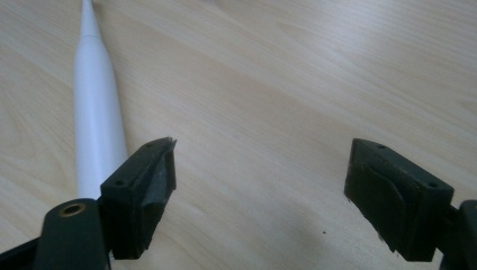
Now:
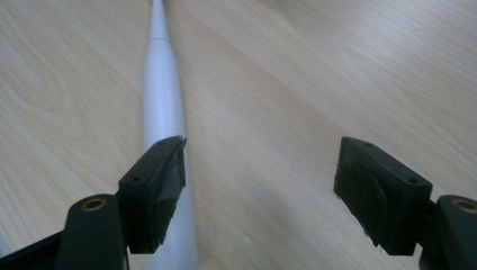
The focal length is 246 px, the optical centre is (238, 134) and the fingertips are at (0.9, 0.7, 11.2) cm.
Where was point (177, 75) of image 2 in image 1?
[110, 68]
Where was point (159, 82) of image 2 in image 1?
[89, 75]
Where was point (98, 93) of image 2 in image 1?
[32, 99]
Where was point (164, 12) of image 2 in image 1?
[96, 16]
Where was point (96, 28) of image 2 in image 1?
[28, 40]
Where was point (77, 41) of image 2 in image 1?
[8, 54]
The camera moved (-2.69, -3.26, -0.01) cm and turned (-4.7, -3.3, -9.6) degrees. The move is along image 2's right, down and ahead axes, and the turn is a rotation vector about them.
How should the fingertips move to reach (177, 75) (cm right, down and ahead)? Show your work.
In image 1: (110, 68)
Lens distortion: small
With the camera's turn undone = (110, 68) rotated by (4.7, 3.3, 9.6) degrees = (138, 28)
Parallax in y = 28 − 75 = -47 px
Pixels from centre = 28 − 134 = -106 px
Depth = (focal length × move down − pixels from centre × move ahead) / parallax = (246 × (-3.26) − (-106) × (-0.01)) / (-47) = (-801.96 − 1.06) / (-47) = -803.02 / (-47) = 17.1 cm
Right of the camera = (x − centre x) × depth / focal length = (177 − 238) × 17.1 / 246 = -4.2 cm
Down from the camera = (y − centre y) × depth / focal length = (75 − 134) × 17.1 / 246 = -4.1 cm
From the fingertips = (right, down, depth) − fingertips = (-4.2, -4.1, 17.1) − (0.9, 0.7, 11.2) = (-5.1, -4.8, 5.9) cm
Is that point where the fingertips would close? no
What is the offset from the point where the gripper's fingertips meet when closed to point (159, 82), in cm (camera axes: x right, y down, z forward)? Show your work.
In image 1: (89, 75)
Lens distortion: small
With the camera's turn undone = (89, 75) rotated by (4.7, 3.3, 9.6) degrees = (117, 32)
Parallax in y = 32 − 82 = -50 px
Pixels from centre = 32 − 134 = -102 px
Depth = (focal length × move down − pixels from centre × move ahead) / parallax = (246 × (-3.26) − (-102) × (-0.01)) / (-50) = (-801.96 − 1.02) / (-50) = -802.98 / (-50) = 16.1 cm
Right of the camera = (x − centre x) × depth / focal length = (159 − 238) × 16.1 / 246 = -5.2 cm
Down from the camera = (y − centre y) × depth / focal length = (82 − 134) × 16.1 / 246 = -3.4 cm
From the fingertips = (right, down, depth) − fingertips = (-5.2, -3.4, 16.1) − (0.9, 0.7, 11.2) = (-6.1, -4.1, 4.9) cm
Is that point where the fingertips would close? no
